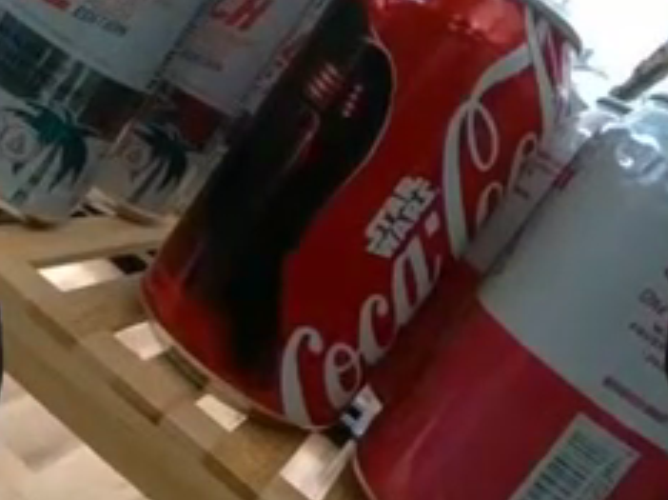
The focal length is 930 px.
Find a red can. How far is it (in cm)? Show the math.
Pixel: (426, 232)
Edges: (257, 110), (462, 251)
Apparent size = √((462 − 257)² + (251 − 110)²) = 249 px
Real size ≈ 6.2 cm
Depth = focal length × real size ÷ apparent size = 930 × 6.2 ÷ 249 = 23.2 cm
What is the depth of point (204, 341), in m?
0.230
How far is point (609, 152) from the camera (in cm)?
20.9
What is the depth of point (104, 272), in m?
0.284
